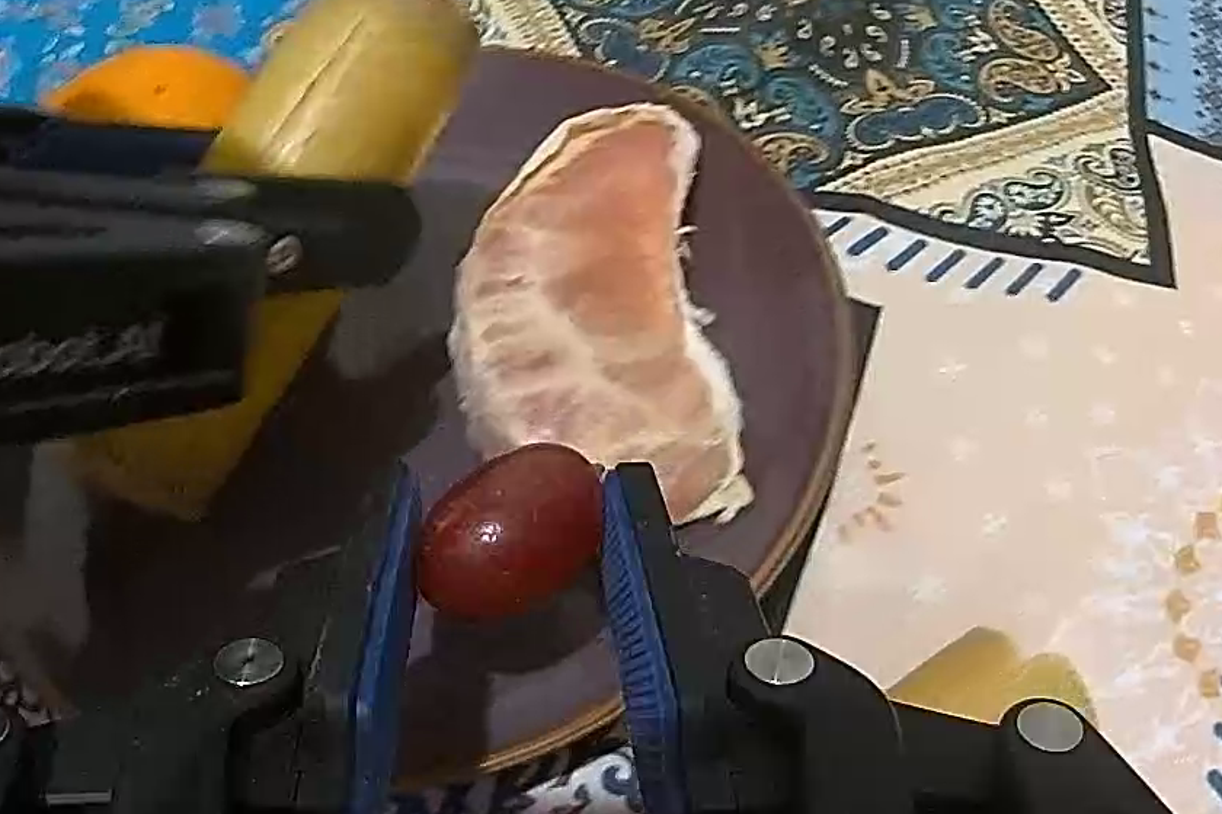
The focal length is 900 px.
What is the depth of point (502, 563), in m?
0.108
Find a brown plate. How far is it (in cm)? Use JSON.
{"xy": [102, 595], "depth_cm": 14.9}
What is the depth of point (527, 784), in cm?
13.2
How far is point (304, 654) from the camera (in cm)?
7.8
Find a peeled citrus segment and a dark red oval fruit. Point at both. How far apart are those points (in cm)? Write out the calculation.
Peeled citrus segment: at (579, 332), depth ≈ 16.0 cm
Dark red oval fruit: at (514, 529), depth ≈ 10.9 cm
Difference in the image plane ≈ 2.5 cm
Depth difference = 16.0 − 10.9 = 5.1 cm
Total distance = √(difference in the image plane² + depth difference²) = √(2.5² + 5.1²) = 5.7 cm
